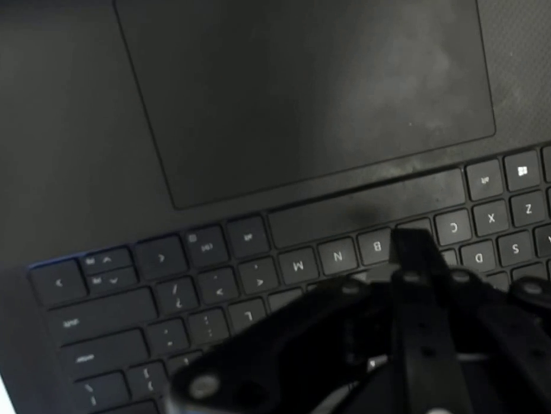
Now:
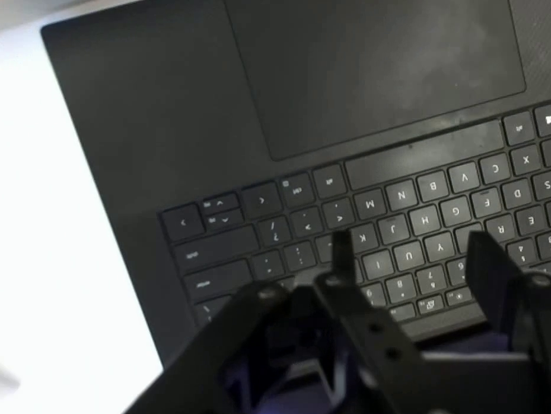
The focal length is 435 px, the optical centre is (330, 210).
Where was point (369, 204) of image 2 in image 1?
[298, 265]
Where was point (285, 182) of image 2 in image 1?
[192, 236]
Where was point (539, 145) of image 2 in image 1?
[508, 201]
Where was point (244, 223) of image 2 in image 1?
[138, 285]
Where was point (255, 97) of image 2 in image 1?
[153, 128]
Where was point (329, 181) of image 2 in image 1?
[248, 237]
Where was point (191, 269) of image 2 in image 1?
[70, 340]
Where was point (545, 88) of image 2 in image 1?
[519, 133]
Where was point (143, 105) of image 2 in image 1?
[4, 133]
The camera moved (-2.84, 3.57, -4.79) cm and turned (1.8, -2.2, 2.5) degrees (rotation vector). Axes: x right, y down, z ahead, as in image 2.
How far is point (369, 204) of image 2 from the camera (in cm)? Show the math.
Same point in image 1: (298, 265)
Lens distortion: small
Without the rotation = (298, 265) rotated by (-1.8, 2.2, -2.5) degrees = (317, 280)
Parallax in y = 280 − 204 = 76 px
Pixels from centre = 280 − 210 = 70 px
Depth = (focal length × move down − pixels from centre × move ahead) / parallax = (435 × 3.57 − 70 × (-4.79)) / 76 = (1552.95 − (-335.3)) / 76 = 1888.25 / 76 = 24.8 cm
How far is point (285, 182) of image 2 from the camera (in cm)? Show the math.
Same point in image 1: (192, 236)
Lens distortion: small
Without the rotation = (192, 236) rotated by (-1.8, 2.2, -2.5) degrees = (211, 255)
Parallax in x = 211 − 285 = -74 px
Pixels from centre = 211 − 330 = -119 px
Depth = (focal length × move right − pixels from centre × move ahead) / parallax = (435 × (-2.84) − (-119) × (-4.79)) / (-74) = (-1235.4 − 570.01) / (-74) = -1805.41 / (-74) = 24.4 cm
